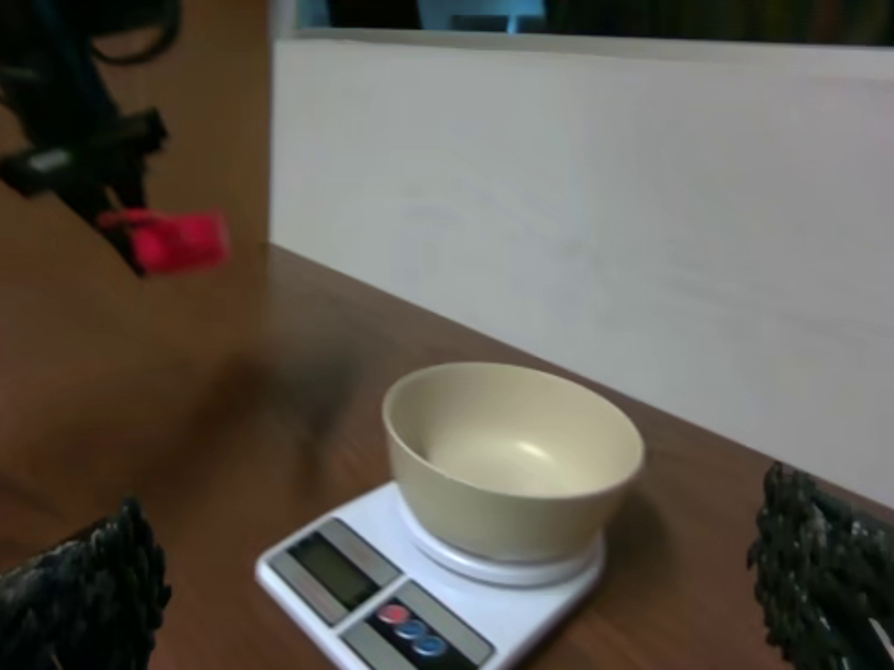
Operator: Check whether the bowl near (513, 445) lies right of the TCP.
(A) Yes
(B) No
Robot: (A)
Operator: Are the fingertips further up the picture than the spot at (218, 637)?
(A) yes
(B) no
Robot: (A)
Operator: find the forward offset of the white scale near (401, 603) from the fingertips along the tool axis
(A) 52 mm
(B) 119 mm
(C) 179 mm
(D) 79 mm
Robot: (C)
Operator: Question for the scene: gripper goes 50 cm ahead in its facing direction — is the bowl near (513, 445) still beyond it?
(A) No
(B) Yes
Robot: (A)
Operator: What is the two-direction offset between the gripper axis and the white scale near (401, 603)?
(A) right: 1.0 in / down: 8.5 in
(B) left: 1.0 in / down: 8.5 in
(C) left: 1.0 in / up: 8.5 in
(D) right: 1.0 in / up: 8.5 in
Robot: (B)
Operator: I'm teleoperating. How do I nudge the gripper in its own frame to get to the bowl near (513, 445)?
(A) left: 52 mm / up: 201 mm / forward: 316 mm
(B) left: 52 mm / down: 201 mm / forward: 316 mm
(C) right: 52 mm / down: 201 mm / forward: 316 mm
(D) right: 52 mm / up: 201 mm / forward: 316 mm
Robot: (C)
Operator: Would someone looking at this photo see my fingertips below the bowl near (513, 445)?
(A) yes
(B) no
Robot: (A)
